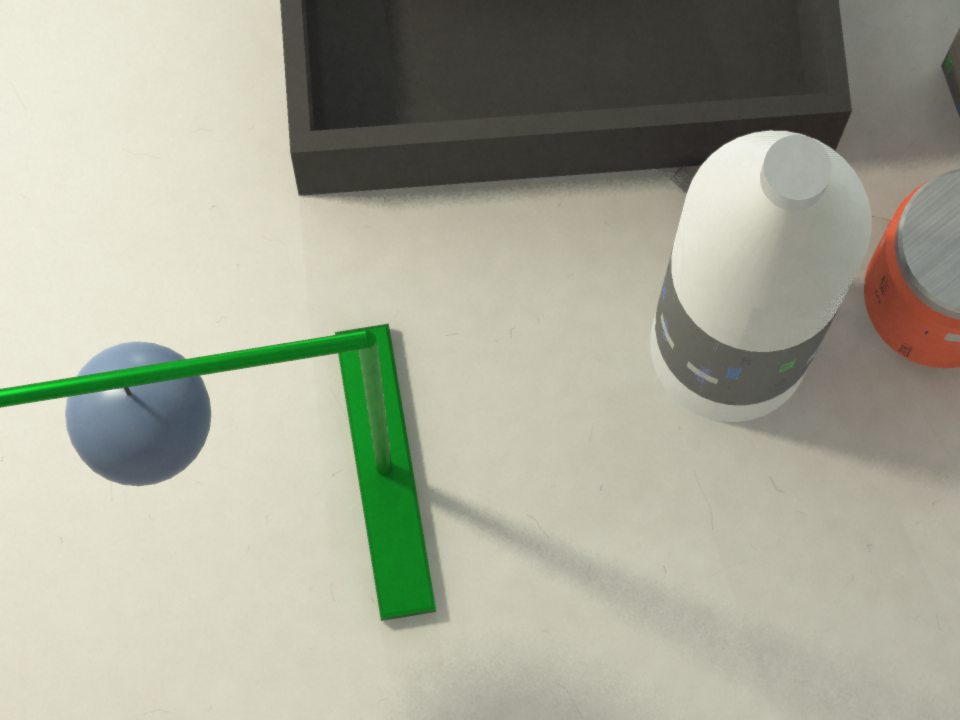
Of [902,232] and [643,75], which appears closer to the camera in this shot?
[902,232]

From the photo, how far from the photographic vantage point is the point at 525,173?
59.13 inches

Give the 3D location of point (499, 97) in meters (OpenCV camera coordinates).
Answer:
(0.011, -0.147, 1.520)

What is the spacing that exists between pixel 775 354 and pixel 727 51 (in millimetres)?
257

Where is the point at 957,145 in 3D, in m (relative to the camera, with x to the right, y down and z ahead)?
(0.268, -0.120, 1.517)

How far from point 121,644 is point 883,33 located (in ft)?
1.790

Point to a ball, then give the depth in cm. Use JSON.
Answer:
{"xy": [139, 420], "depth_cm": 121.1}

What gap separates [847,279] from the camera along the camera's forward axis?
4.119ft

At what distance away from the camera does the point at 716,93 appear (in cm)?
152.1

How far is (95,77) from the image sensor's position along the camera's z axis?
1525mm

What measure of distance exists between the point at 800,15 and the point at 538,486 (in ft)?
1.005

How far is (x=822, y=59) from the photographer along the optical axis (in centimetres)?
145.7

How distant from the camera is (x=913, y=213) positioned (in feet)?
4.580

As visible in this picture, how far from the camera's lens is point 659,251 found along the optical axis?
1.502 m

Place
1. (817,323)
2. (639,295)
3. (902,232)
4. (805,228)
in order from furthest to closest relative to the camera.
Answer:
(639,295), (902,232), (817,323), (805,228)

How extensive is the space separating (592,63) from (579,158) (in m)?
0.070

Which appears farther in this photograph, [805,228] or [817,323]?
[817,323]

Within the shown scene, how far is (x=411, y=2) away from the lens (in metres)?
1.533
